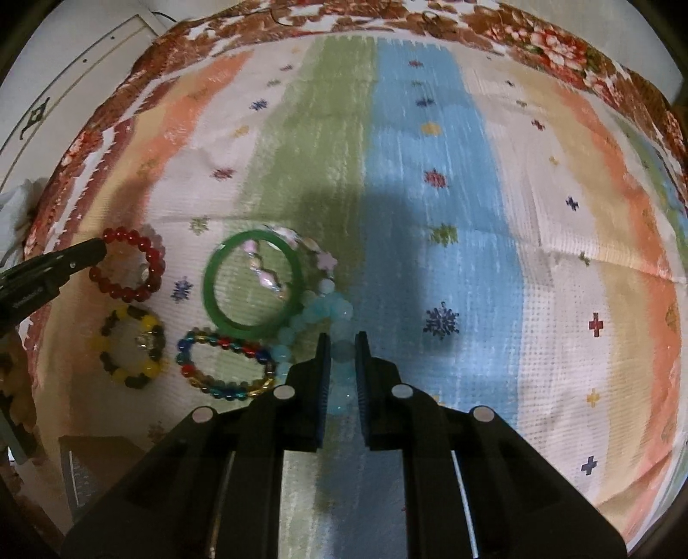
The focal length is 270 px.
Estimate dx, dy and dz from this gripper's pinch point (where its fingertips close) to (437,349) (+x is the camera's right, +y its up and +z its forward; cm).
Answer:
(5.6, -0.7, 2.2)

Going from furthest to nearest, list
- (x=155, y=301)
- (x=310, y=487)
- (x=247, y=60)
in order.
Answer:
(x=247, y=60) → (x=155, y=301) → (x=310, y=487)

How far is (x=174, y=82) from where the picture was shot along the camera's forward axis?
0.35 m

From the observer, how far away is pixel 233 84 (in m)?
0.29

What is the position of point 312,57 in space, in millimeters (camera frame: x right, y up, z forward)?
(-48, 335, 295)

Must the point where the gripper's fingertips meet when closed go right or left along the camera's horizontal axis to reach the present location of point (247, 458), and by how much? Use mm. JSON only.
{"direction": "left", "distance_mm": 23}

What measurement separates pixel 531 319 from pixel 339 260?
0.466 feet

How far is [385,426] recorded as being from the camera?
6.4cm

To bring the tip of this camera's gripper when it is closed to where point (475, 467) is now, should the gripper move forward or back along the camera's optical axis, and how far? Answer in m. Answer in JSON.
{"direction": "back", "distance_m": 0.082}

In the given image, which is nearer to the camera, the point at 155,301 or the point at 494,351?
the point at 494,351

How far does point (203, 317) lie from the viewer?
170 millimetres

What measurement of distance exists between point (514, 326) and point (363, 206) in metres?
0.14

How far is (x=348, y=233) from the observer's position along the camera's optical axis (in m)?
0.18

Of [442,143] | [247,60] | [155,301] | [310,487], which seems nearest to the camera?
[310,487]

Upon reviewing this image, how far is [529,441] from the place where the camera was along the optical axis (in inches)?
4.63

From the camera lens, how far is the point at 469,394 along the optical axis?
0.454ft

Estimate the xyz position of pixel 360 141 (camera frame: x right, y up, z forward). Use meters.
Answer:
(0.015, 0.123, 0.216)

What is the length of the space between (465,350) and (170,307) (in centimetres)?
21.4

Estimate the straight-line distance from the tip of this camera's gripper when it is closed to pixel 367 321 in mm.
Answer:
35

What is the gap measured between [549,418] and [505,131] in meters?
0.27

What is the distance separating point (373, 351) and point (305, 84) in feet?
1.04

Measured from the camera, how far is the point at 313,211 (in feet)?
0.63

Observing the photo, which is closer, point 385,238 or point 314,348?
point 314,348

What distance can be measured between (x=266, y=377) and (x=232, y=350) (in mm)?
30

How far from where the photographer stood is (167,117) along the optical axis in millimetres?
281

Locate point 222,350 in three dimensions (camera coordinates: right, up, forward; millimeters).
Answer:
(-82, -49, 161)
